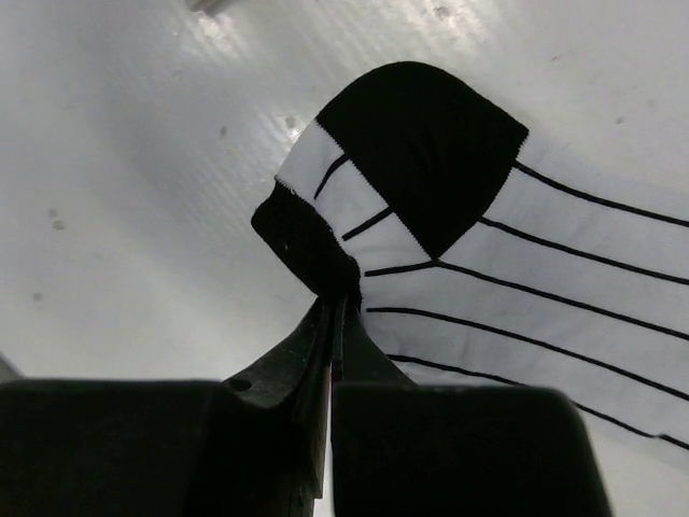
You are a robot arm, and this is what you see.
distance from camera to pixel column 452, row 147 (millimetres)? Around 124 millimetres
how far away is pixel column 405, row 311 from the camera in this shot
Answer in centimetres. Around 15 centimetres
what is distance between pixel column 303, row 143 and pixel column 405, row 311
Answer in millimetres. Around 65 millimetres
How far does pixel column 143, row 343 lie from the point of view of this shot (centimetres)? Around 18 centimetres
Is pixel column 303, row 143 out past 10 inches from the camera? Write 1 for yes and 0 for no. 0
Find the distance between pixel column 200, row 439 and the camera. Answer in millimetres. Around 31 millimetres
